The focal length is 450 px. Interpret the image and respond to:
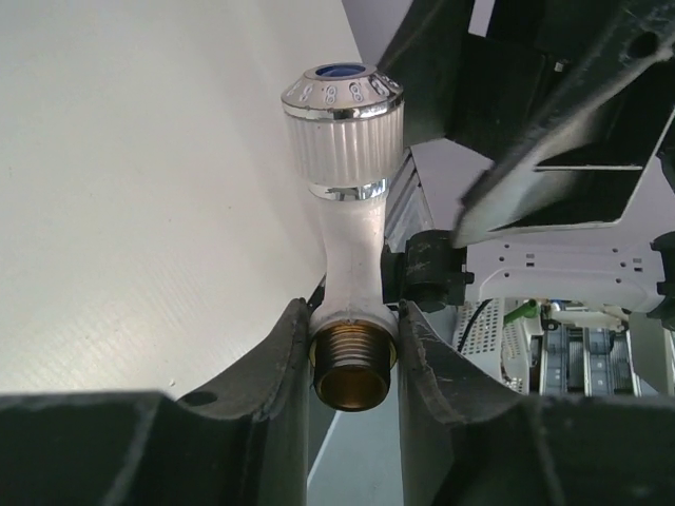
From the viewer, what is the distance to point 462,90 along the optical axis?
20.9 centimetres

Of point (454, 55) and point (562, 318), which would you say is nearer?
point (454, 55)

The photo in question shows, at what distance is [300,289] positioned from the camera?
482 mm

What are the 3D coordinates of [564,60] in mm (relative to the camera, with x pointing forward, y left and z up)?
(172, -89, 76)

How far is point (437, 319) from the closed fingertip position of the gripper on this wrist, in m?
0.712

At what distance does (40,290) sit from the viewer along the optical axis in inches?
10.59

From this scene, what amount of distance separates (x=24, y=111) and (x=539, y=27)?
0.278 metres

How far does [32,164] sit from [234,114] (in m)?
0.187

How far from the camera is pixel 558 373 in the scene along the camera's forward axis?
13.868 feet

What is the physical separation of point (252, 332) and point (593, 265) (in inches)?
13.67

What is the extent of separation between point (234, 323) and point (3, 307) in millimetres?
175

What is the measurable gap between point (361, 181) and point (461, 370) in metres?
0.071

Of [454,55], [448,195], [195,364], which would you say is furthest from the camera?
[448,195]

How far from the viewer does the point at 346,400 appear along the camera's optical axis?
5.27 inches

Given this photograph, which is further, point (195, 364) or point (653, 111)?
point (195, 364)

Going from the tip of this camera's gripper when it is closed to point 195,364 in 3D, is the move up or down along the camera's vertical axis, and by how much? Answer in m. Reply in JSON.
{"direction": "down", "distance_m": 0.068}

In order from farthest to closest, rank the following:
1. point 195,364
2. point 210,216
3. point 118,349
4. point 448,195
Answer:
1. point 448,195
2. point 210,216
3. point 195,364
4. point 118,349

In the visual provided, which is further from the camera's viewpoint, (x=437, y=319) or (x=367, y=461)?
(x=437, y=319)

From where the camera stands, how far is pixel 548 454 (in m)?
0.032

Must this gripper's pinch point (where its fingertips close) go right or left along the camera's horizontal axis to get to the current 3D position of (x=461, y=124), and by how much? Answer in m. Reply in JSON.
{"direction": "right", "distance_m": 0.053}

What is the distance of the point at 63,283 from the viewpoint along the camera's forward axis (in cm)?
28.0

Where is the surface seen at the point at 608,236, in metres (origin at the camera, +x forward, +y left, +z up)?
(0.734, -0.455, 0.028)

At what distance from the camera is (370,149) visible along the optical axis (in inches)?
5.28

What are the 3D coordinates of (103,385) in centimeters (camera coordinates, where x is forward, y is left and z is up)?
(29.4, 14.8, -8.4)

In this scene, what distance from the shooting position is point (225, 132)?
409 mm

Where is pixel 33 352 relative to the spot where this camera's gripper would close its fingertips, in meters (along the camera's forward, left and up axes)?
(0.113, 0.178, -0.038)

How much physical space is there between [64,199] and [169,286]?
92 millimetres
